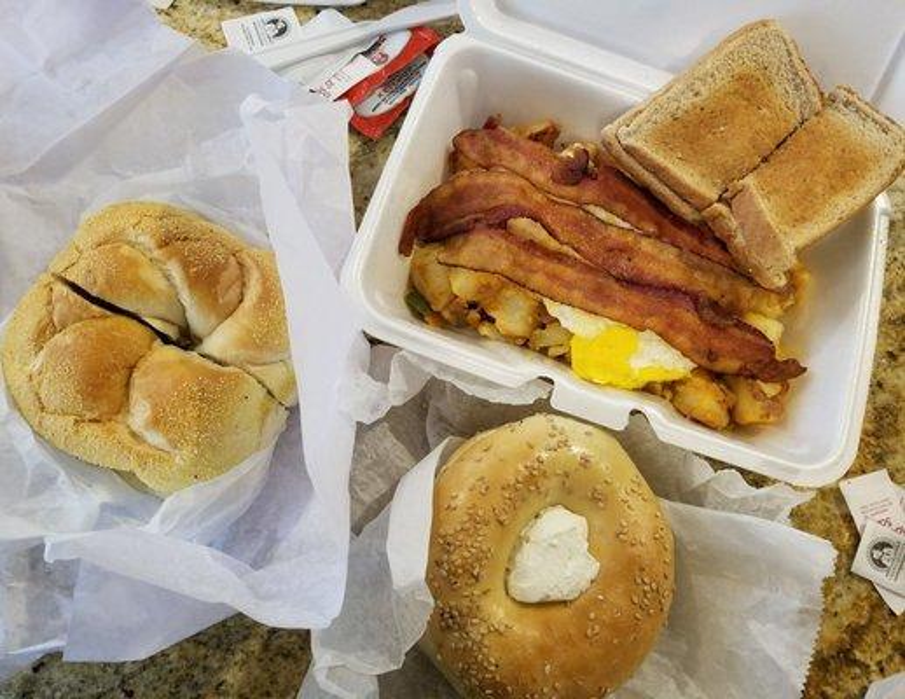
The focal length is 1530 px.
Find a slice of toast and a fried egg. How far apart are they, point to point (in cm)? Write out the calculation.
Slice of toast: at (718, 116), depth ≈ 69.4 cm
Fried egg: at (617, 350), depth ≈ 68.1 cm
Gap across the image ≈ 11.7 cm
Depth gap = 69.4 - 68.1 = 1.3 cm
Straight-line distance = sqrt(gap across the image^2 + depth gap^2) = sqrt(11.7^2 + 1.3^2) = 11.8 cm
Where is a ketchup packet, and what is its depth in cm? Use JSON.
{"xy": [381, 79], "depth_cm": 77.2}
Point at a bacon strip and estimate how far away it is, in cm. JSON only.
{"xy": [579, 236], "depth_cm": 69.3}
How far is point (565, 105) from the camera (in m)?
0.73
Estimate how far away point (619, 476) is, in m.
0.68
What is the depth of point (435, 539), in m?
0.67
